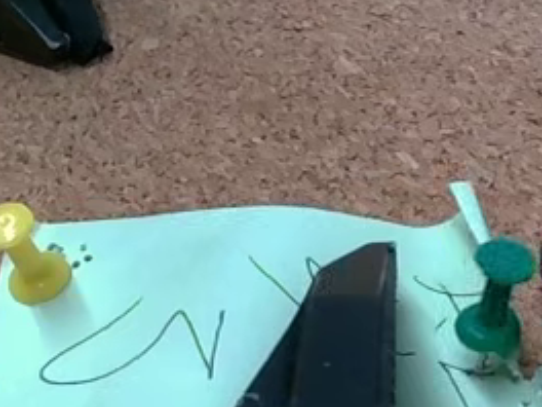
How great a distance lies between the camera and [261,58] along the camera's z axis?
14.5cm

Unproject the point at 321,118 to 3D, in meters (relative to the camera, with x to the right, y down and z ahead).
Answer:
(0.009, -0.014, 0.134)

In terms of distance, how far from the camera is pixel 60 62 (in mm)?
145

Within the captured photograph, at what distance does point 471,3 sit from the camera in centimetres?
15.5

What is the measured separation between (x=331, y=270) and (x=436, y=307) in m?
0.019

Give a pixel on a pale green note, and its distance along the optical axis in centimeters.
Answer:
(152, 381), 10.2 centimeters

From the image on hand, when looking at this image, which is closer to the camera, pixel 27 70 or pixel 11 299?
pixel 11 299

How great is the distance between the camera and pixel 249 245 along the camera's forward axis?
0.115m

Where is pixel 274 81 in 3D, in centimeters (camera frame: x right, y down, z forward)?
(0.1, -2.1, 14.1)

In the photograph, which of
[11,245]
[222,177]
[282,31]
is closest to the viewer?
[11,245]

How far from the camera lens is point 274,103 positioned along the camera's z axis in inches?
5.39

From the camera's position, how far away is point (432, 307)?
0.340 feet

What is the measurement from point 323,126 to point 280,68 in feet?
0.055

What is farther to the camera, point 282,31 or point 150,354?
point 282,31

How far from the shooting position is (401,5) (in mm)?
155

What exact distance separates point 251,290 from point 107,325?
0.062ft

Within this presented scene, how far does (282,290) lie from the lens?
0.109m

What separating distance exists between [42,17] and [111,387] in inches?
2.72
